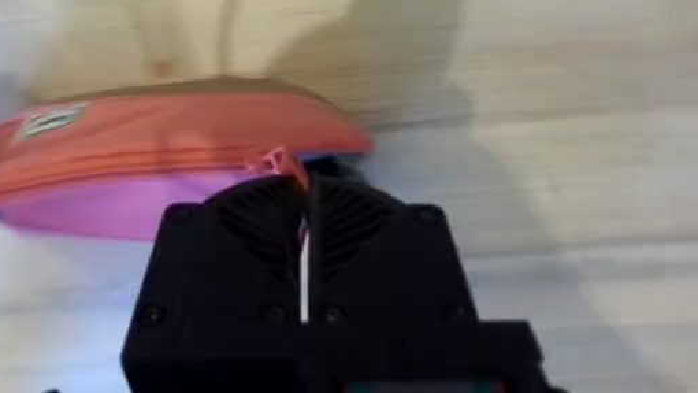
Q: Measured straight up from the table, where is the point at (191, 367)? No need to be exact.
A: 23 centimetres.
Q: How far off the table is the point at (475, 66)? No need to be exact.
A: 0 centimetres.
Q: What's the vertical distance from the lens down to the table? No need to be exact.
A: 30 centimetres.
